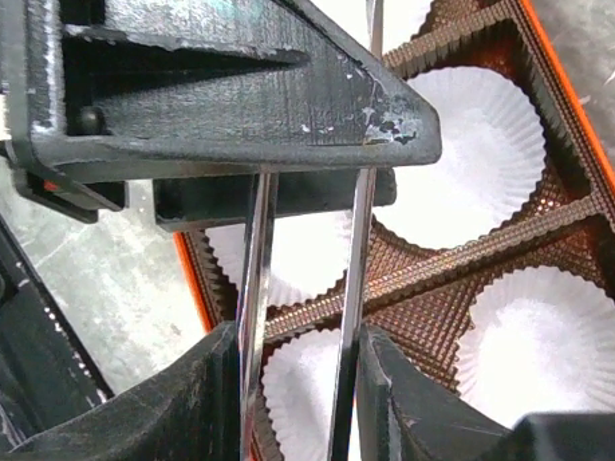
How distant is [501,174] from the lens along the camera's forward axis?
29.6cm

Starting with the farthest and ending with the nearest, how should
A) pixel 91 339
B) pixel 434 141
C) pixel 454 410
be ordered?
pixel 91 339, pixel 434 141, pixel 454 410

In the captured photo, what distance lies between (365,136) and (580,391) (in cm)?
20.5

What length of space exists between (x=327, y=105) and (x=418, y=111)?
2.1 centimetres

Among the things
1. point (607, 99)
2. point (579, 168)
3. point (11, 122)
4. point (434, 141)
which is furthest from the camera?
point (607, 99)

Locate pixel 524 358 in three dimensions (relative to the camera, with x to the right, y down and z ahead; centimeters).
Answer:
(10.9, 6.4, 28.5)

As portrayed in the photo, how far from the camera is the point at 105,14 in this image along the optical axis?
12.2 centimetres

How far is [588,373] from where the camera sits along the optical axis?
0.876ft

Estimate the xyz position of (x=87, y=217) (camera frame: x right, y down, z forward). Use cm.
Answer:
(-6.4, -0.4, 17.2)

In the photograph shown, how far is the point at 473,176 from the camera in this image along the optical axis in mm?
303

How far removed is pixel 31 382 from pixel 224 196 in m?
0.255

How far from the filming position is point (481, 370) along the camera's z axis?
0.276 metres

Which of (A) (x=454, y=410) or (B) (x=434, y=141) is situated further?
(B) (x=434, y=141)

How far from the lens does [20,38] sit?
0.360 ft

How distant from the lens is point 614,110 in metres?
0.306

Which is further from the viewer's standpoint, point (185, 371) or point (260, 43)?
point (260, 43)

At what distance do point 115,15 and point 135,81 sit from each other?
0.014 m

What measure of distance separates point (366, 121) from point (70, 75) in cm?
6.1

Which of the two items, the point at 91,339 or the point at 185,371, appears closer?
the point at 185,371

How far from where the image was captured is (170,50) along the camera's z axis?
12.1 cm

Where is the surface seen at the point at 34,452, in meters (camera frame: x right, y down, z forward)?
(-0.032, 0.026, 0.067)

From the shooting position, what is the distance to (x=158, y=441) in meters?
0.078

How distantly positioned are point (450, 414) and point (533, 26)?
0.236 metres
